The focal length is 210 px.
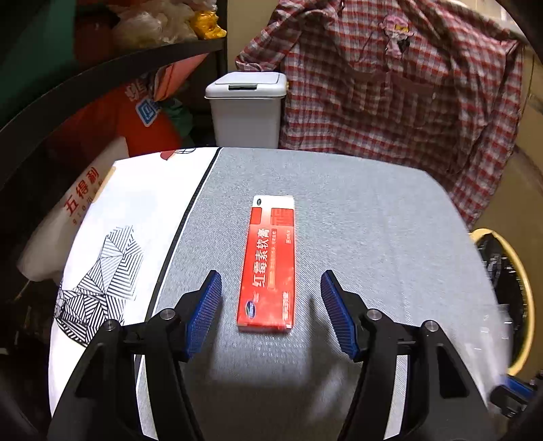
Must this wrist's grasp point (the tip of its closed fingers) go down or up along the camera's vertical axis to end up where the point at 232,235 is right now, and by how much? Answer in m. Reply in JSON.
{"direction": "up", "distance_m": 0.022}

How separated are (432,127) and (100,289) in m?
0.823

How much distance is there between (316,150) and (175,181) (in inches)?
24.86

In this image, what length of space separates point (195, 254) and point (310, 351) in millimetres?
116

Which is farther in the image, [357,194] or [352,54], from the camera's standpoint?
[352,54]

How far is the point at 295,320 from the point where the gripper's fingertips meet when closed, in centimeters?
3.9

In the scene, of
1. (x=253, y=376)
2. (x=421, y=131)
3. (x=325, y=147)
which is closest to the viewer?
(x=253, y=376)

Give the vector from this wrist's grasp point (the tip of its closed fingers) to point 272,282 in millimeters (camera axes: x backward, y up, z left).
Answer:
(5, -3, -1)

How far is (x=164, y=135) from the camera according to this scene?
0.407m

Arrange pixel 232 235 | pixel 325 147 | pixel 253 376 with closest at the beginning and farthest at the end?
pixel 253 376 < pixel 232 235 < pixel 325 147

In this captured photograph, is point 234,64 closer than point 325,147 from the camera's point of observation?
Yes

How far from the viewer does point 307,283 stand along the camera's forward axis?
15.2 centimetres

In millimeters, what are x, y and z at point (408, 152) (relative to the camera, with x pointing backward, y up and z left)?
(-607, 245, -493)

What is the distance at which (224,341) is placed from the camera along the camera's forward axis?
120 mm

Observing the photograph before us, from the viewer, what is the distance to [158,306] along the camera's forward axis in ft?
0.427

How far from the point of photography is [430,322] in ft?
0.204

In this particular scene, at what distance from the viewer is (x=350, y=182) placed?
0.235 meters

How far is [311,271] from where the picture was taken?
159 mm

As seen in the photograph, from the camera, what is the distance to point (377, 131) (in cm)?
63.8

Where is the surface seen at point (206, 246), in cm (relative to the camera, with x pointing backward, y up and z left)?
(-16.8, -2.2, 5.5)

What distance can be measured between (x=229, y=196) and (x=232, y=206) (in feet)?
0.049

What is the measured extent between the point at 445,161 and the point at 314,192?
59.9 cm

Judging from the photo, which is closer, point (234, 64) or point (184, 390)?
point (184, 390)

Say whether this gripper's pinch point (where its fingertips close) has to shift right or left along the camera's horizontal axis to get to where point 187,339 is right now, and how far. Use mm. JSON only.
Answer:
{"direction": "left", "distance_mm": 32}

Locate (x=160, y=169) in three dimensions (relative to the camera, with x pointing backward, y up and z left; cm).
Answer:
(-22.4, 6.3, 13.6)

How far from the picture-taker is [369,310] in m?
0.077

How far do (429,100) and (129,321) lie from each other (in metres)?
0.769
